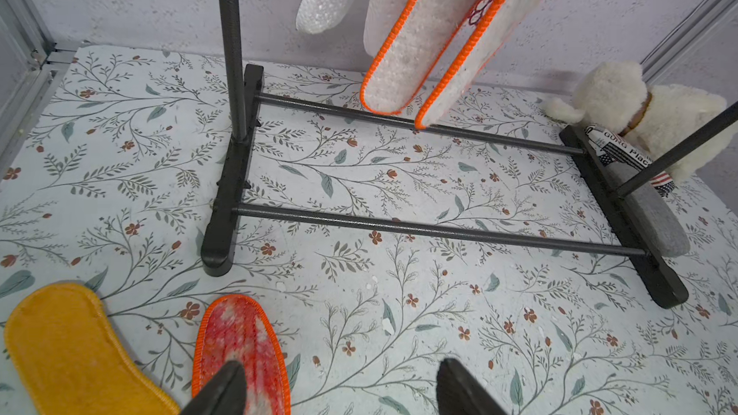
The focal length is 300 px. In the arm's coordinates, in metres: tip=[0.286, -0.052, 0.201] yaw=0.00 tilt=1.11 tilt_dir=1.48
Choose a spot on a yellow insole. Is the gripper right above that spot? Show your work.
Yellow insole: pixel (76, 371)
Going straight down, the gripper lands at: (305, 412)
Error right in the picture ≈ -0.180 m
Error up in the picture ≈ 0.023 m
Picture right, in the arm's axes = (cos(yaw), sin(yaw)) = (cos(0.00), sin(0.00)) = (1.000, 0.000)
Picture up, in the arm's axes = (-sin(yaw), cos(yaw)) = (0.000, 1.000)
Move = error right × picture right + error up × picture up = -0.180 × (1.000, 0.000) + 0.023 × (0.000, 1.000) = (-0.180, 0.023) m
Target = tip + move = (0.286, -0.052) + (-0.180, 0.023) = (0.106, -0.029) m
Length of the move = √((-0.180)² + 0.023²) = 0.181 m
Lined up (within 0.02 m)? 0.181 ≥ 0.02, so no
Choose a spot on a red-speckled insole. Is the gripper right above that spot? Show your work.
Red-speckled insole: pixel (238, 334)
Going straight down, the gripper lands at: (305, 412)
Error right in the picture ≈ -0.066 m
Error up in the picture ≈ 0.054 m
Picture right, in the arm's axes = (cos(yaw), sin(yaw)) = (cos(0.00), sin(0.00)) = (1.000, 0.000)
Picture up, in the arm's axes = (-sin(yaw), cos(yaw)) = (0.000, 1.000)
Move = error right × picture right + error up × picture up = -0.066 × (1.000, 0.000) + 0.054 × (0.000, 1.000) = (-0.066, 0.054) m
Target = tip + move = (0.286, -0.052) + (-0.066, 0.054) = (0.220, 0.002) m
Length of the move = √((-0.066)² + 0.054²) = 0.085 m
Lined up (within 0.02 m)? 0.085 ≥ 0.02, so no
